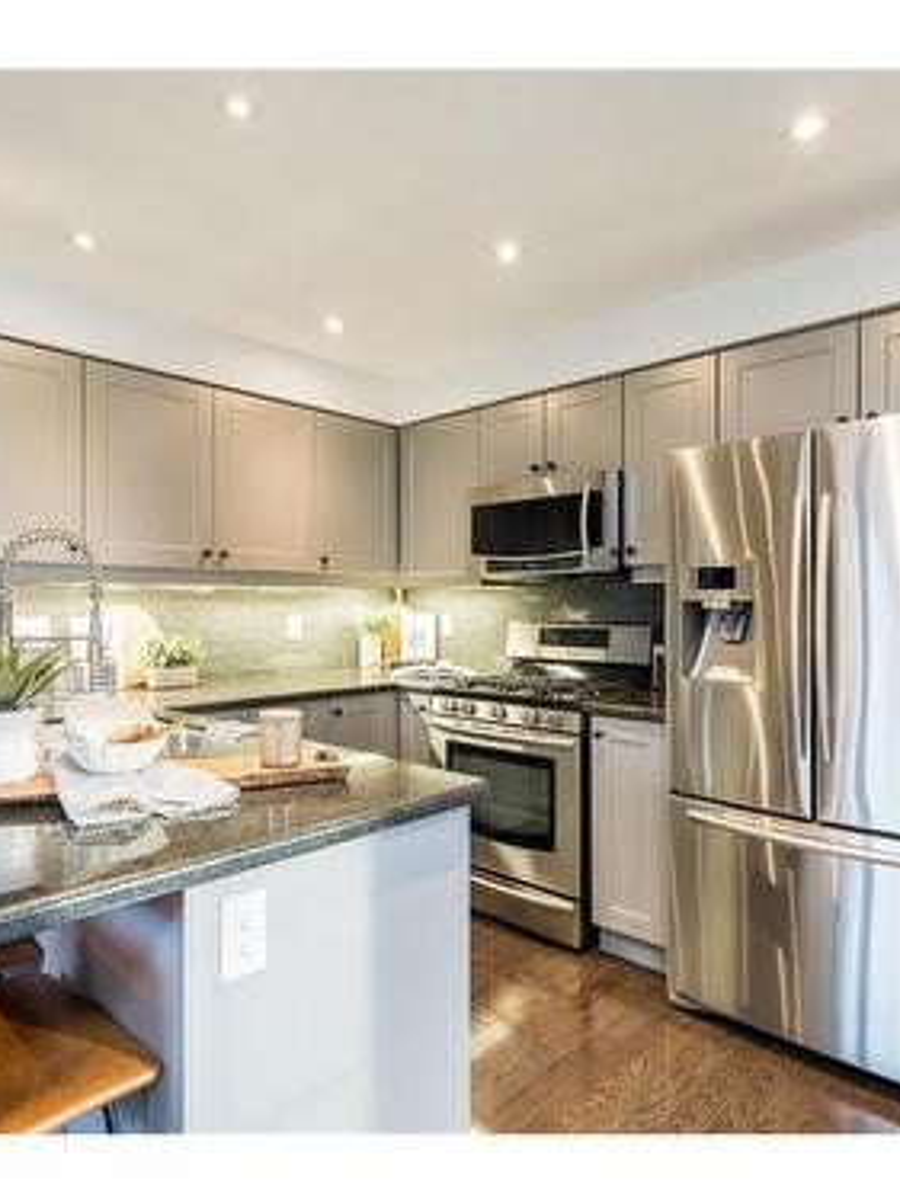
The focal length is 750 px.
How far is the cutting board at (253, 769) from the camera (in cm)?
150.1
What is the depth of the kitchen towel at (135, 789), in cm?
131.2
